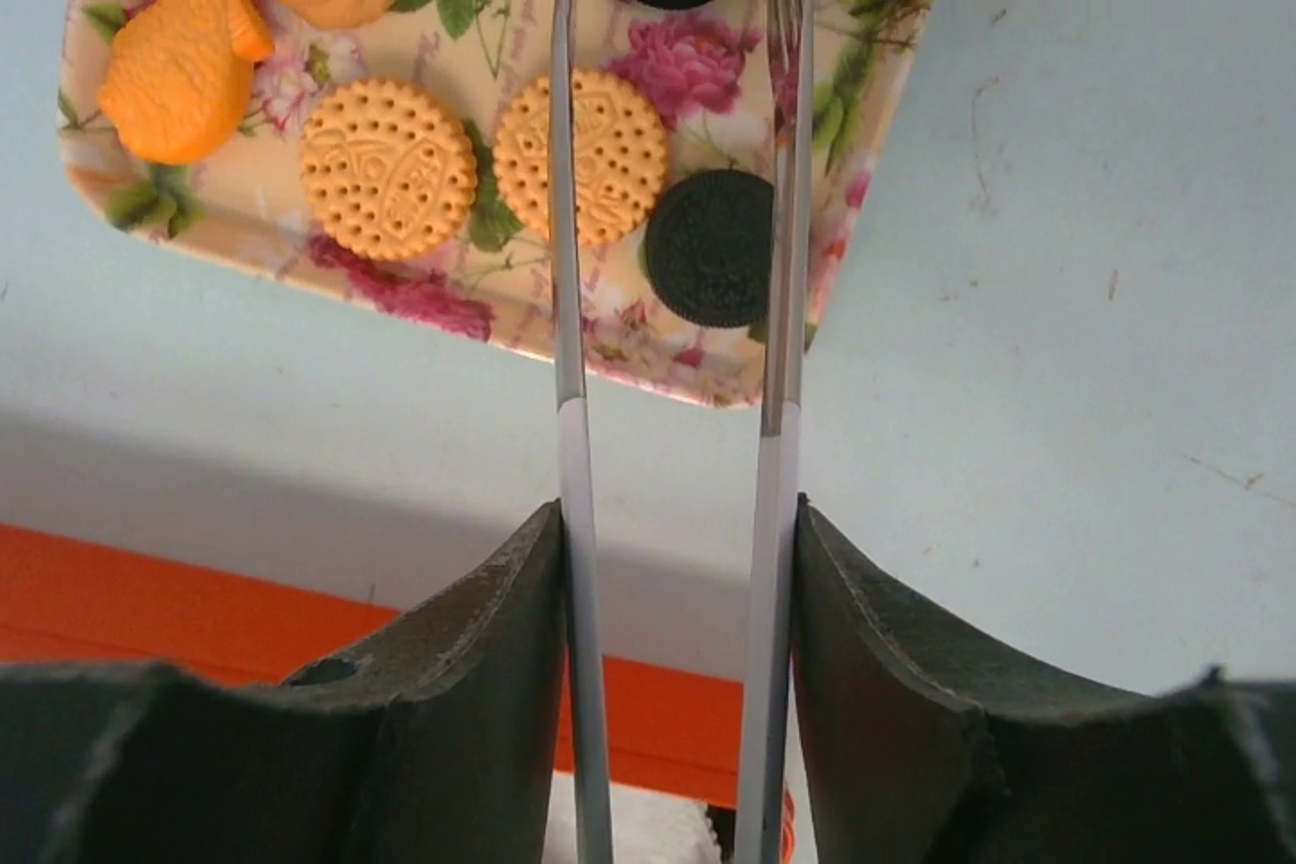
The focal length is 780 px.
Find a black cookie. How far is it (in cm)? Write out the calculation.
Location: (711, 220)
Edge pixels: (705, 324), (709, 171)
Size in the image = sqrt((709 - 705)^2 + (324 - 171)^2) = 153 px
Physical size: about 4.3 cm
Depth = focal length * physical size / size in the image = 780 * 4.3 / 153 = 21.9 cm
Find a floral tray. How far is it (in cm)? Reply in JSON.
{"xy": [218, 207], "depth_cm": 22.4}
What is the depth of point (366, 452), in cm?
24.8
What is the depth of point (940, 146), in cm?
23.1
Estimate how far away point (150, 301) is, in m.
0.233
